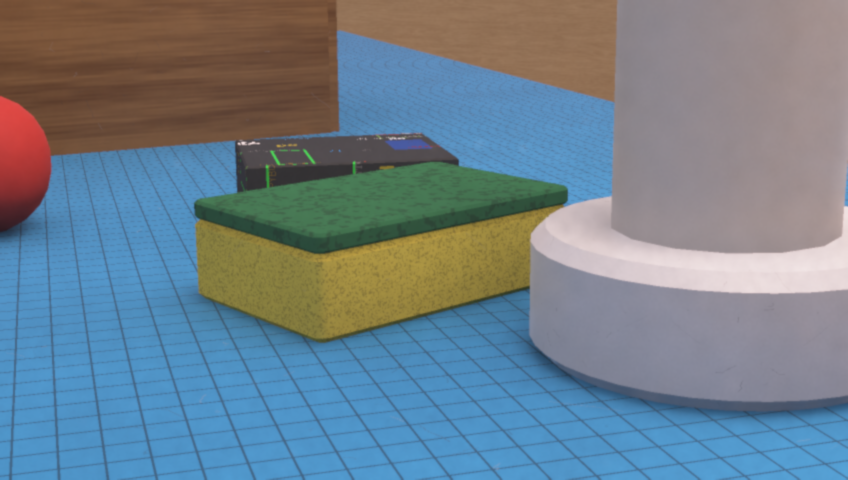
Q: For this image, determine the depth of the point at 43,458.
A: 27.3cm.
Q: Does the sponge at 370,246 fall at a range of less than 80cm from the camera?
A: Yes.
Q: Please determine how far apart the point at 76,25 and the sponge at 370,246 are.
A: 37.5cm.
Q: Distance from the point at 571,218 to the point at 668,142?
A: 4.8cm.
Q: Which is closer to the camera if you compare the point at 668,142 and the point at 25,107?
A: The point at 668,142.
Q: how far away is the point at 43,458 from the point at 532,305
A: 13.6cm.
